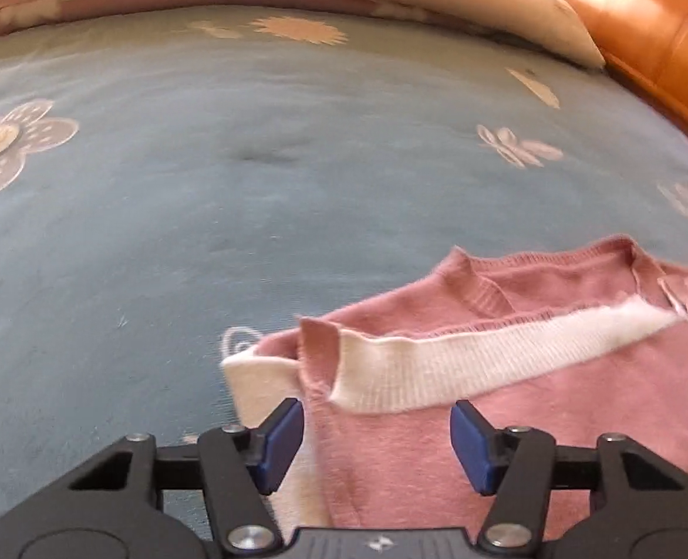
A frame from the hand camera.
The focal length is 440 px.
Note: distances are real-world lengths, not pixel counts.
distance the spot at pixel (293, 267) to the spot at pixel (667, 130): 95.5 centimetres.
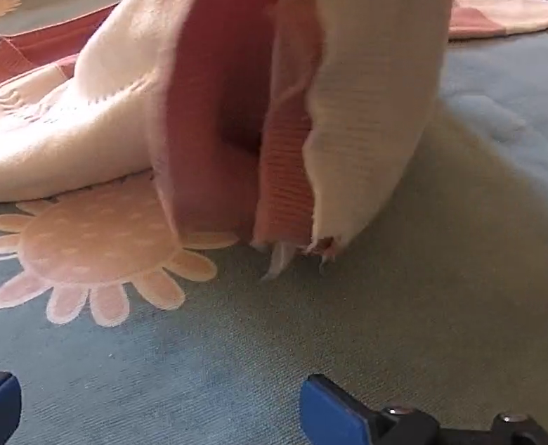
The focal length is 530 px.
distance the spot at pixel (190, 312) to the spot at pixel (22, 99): 27.5 centimetres.
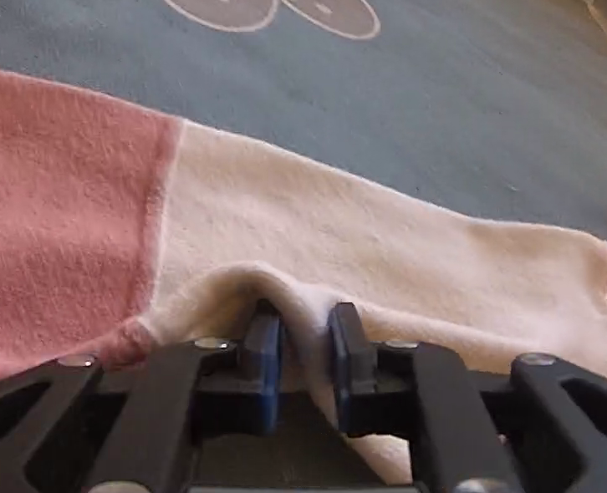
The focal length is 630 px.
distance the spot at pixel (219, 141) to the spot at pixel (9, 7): 10.4 centimetres.
